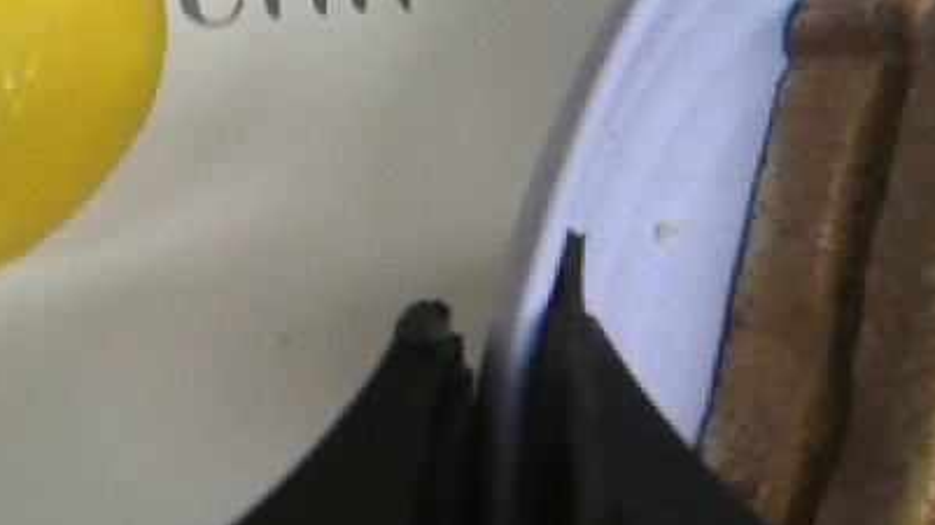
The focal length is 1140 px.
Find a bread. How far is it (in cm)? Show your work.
Position in the image: (793, 311)
Edges: (747, 234), (861, 260)
Apparent size = sqrt((861 - 747)^2 + (260 - 234)^2) = 117 px
Real size ≈ 1.9 cm
Depth = focal length * real size / apparent size = 1140 * 1.9 / 117 = 18.5 cm
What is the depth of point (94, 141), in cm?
18.7
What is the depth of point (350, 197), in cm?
24.8
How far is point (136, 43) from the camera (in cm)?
19.0
